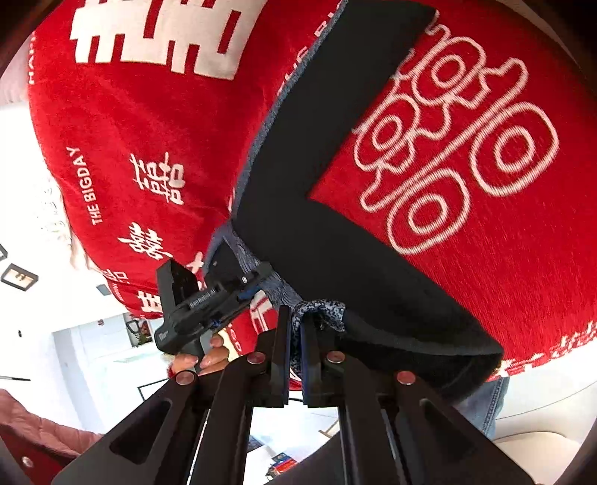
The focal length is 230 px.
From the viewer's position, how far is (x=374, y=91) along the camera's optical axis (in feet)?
0.521

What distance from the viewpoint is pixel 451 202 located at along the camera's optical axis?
0.431 feet

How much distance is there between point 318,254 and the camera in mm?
259

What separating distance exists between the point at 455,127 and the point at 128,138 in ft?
1.638

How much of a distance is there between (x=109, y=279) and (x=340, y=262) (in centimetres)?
122.5

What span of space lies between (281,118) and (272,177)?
8.5 centimetres

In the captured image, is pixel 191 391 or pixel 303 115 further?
pixel 303 115

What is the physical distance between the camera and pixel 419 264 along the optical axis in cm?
16.3

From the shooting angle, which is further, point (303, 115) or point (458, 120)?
point (303, 115)

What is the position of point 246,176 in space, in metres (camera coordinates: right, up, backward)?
(-0.081, 0.134, -0.377)

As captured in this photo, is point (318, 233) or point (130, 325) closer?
point (318, 233)

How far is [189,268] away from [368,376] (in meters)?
0.927

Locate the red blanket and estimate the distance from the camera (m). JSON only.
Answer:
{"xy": [149, 122], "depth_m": 0.300}

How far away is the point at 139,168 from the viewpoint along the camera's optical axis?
1.307 ft

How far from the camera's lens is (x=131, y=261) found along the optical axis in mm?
766

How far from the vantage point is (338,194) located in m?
0.221

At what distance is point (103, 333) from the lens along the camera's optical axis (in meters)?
2.543

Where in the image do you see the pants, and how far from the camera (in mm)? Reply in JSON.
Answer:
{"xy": [321, 141], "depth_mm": 225}

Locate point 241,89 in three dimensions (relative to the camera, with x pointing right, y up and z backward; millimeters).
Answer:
(-85, 273, -303)
